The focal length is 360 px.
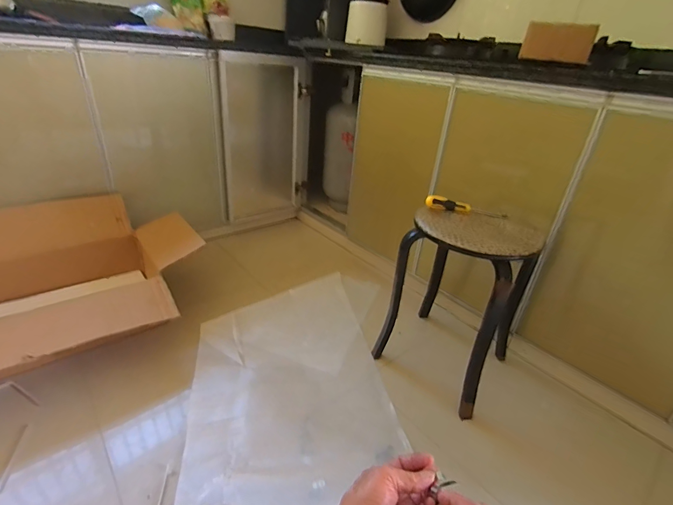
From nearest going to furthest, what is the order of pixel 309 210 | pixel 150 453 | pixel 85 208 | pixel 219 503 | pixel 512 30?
1. pixel 219 503
2. pixel 150 453
3. pixel 85 208
4. pixel 512 30
5. pixel 309 210

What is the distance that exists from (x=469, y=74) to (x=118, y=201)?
121.9 centimetres

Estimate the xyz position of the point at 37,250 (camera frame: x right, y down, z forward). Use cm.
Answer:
(-94.1, -0.6, 113.0)

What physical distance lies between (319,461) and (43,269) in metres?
1.057

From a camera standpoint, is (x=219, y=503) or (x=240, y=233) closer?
(x=219, y=503)

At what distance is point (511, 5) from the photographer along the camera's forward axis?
1.403 meters

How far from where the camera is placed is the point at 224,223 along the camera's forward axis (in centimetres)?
166.0

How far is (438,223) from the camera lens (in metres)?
0.829

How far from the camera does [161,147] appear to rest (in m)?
2.448

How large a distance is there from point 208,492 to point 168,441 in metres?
0.153

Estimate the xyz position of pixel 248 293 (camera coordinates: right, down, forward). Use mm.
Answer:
(-313, 145, 1279)

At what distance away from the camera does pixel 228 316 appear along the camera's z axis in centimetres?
117.0

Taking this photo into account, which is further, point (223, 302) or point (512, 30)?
point (512, 30)

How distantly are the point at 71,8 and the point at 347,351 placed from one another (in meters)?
1.673

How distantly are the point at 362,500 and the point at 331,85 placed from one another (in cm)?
172.6

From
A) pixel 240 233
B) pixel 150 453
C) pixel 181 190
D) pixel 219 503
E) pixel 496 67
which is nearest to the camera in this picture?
pixel 219 503

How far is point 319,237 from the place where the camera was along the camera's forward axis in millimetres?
1729

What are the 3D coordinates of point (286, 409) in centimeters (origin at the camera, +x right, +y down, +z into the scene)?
(-12.3, 38.6, 88.4)

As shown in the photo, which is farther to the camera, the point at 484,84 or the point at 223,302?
the point at 223,302

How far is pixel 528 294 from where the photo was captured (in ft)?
3.322

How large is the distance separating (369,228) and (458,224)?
28.62 inches

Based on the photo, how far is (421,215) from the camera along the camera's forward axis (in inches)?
34.38

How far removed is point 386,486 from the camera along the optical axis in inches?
14.51
